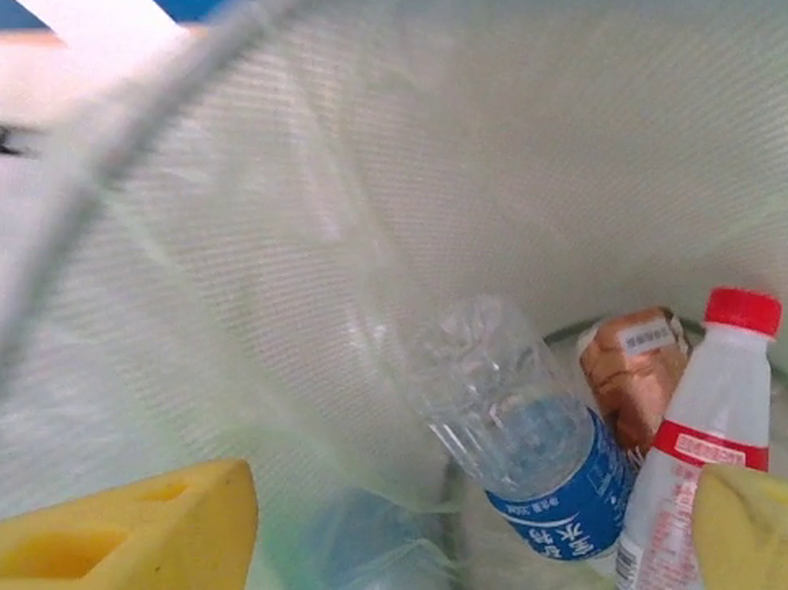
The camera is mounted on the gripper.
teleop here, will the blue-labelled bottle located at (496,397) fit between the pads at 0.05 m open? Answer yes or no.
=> No.
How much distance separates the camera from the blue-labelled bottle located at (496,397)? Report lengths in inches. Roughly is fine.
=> 11 in.
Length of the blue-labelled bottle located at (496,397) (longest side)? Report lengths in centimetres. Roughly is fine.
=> 13 cm.
